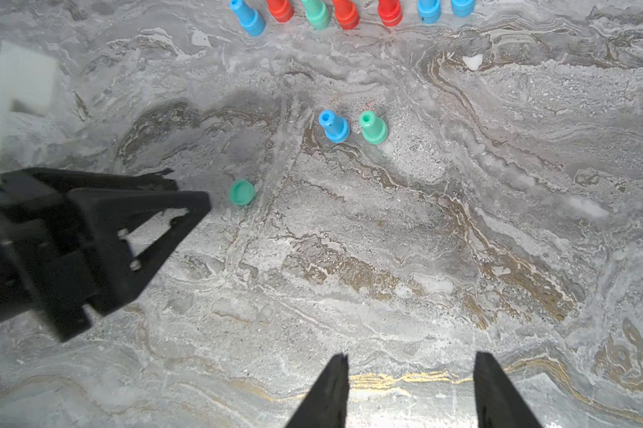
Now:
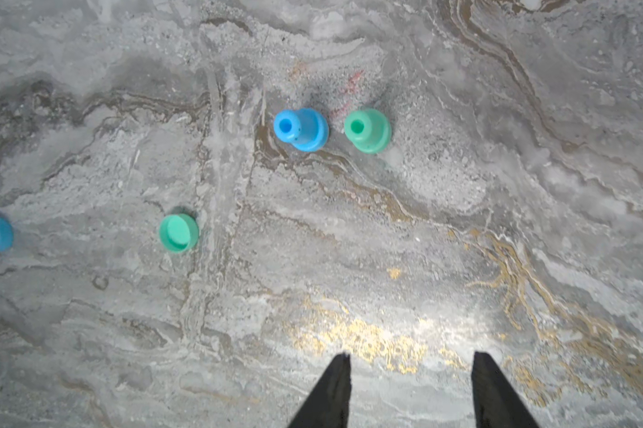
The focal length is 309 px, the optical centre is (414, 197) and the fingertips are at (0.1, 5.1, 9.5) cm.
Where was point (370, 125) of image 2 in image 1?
[373, 118]
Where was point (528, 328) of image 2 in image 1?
[472, 265]
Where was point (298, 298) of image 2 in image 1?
[312, 241]
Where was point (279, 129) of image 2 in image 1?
[321, 119]
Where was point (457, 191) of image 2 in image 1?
[426, 169]
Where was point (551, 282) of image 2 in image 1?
[487, 231]
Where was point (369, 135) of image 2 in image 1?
[372, 124]
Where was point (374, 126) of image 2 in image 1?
[376, 120]
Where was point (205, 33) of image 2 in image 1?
[286, 79]
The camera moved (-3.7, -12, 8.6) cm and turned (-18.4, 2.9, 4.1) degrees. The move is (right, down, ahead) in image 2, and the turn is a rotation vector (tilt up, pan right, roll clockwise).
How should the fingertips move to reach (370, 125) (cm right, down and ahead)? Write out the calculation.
Match in image 1: (373, 118)
Lens distortion: small
Without the rotation = (373, 118) rotated by (18.4, -2.9, -4.1) degrees = (339, 2)
Disparity in y = 2 − 125 = -123 px
Pixels from centre = 2 − 197 = -195 px
Depth = (focal length × move down − pixels from centre × move ahead) ÷ disparity = (309 × (-12) − (-195) × 8.6) ÷ (-123) = (-3708 − (-1677)) ÷ (-123) = -2031 ÷ (-123) = 16.5 cm
Right of the camera ≈ -2.4 cm
Down from the camera ≈ -3.6 cm
From the fingertips = (right, down, depth) − fingertips = (-2.4, -3.6, 16.5) − (0.1, 5.1, 9.5) = (-2.5, -8.7, 7.0) cm
If I closed now, would that point be between the fingertips? no
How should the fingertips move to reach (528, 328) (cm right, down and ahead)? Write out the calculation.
Match in image 1: (472, 265)
Lens distortion: small
Without the rotation = (472, 265) rotated by (18.4, -2.9, -4.1) degrees = (456, 161)
Disparity in y = 161 − 328 = -167 px
Pixels from centre = 161 − 197 = -36 px
Depth = (focal length × move down − pixels from centre × move ahead) ÷ disparity = (309 × (-12) − (-36) × 8.6) ÷ (-167) = (-3708 − (-309.6)) ÷ (-167) = -3398.4 ÷ (-167) = 20.3 cm
Right of the camera ≈ 7.6 cm
Down from the camera ≈ 8.1 cm
From the fingertips = (right, down, depth) − fingertips = (7.6, 8.1, 20.3) − (0.1, 5.1, 9.5) = (7.5, 3.0, 10.8) cm
If I closed now, would that point be between the fingertips? no
